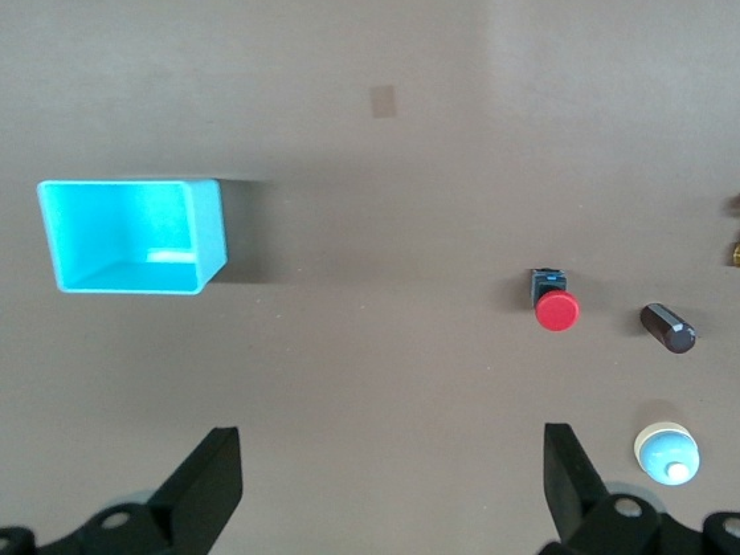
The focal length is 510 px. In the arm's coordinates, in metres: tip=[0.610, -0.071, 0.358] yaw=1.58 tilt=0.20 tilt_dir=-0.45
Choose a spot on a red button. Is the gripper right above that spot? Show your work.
Red button: pixel (557, 309)
Spot straight below the gripper: (448, 208)
Offset right in the picture ≈ 0.100 m
Offset up in the picture ≈ -0.076 m
Picture right, in the arm's axes = (cos(yaw), sin(yaw)) = (cos(1.58), sin(1.58)) = (-0.009, 1.000)
Picture up, in the arm's axes = (-sin(yaw), cos(yaw)) = (-1.000, -0.009)
Move = offset right × picture right + offset up × picture up = 0.100 × (-0.009, 1.000) + (-0.076) × (-1.000, -0.009) = (0.075, 0.101) m
New position = tip + move = (0.610, -0.071) + (0.075, 0.101) = (0.685, 0.030) m
Length of the move = √(0.075² + 0.101²) = 0.126 m
Lined up (within 0.02 m)? 0.126 ≥ 0.02, so no
